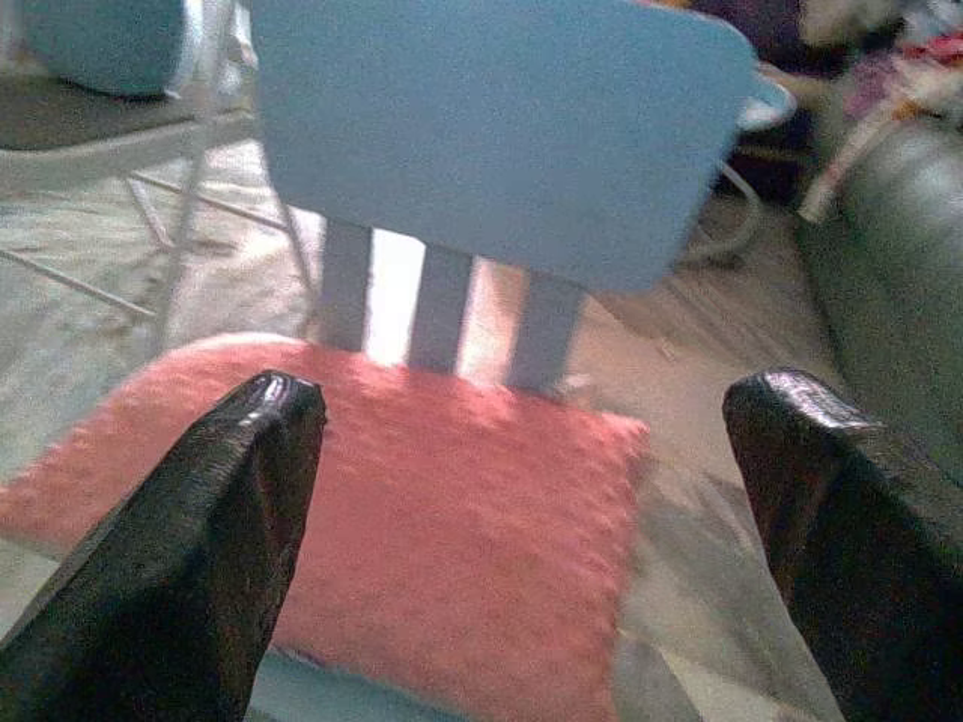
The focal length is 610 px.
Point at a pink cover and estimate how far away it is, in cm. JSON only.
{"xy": [459, 578], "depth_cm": 37.3}
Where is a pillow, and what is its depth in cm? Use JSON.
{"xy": [109, 45], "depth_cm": 80.1}
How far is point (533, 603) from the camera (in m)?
0.36
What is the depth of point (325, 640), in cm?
35.5
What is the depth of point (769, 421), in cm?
8.9
